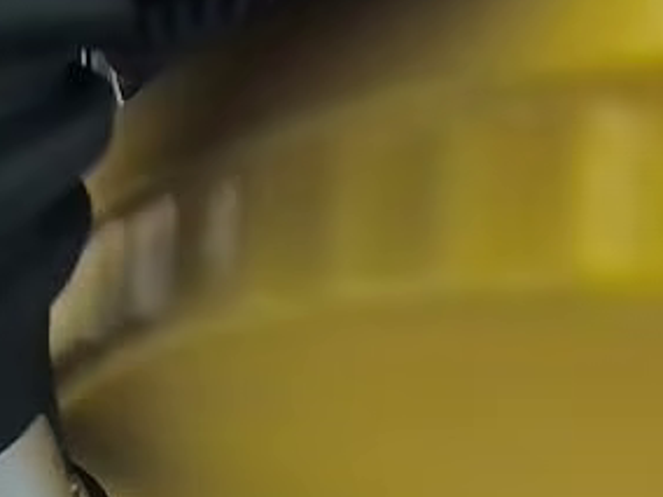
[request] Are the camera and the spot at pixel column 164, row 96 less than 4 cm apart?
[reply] No.
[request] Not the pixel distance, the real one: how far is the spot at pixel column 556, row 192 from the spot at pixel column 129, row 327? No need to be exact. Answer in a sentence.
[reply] They're about 5 cm apart.
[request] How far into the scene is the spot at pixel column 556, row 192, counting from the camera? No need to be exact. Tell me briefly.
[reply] Roughly 7 cm from the viewpoint.
